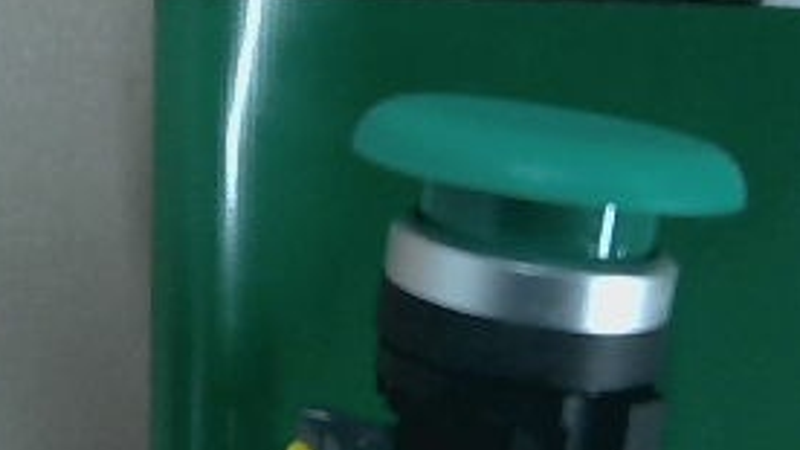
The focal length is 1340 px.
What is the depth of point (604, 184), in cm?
13.5
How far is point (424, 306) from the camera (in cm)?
14.1
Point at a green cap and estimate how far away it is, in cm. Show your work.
Pixel: (520, 178)
Edges: (360, 156), (736, 209)
Span in pixels = √((736 - 360)² + (209 - 156)²) = 380 px
Physical span ≈ 4.0 cm
Depth = focal length × physical span / span in pixels = 1340 × 4.0 / 380 = 14.1 cm
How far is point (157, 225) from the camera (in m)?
0.177
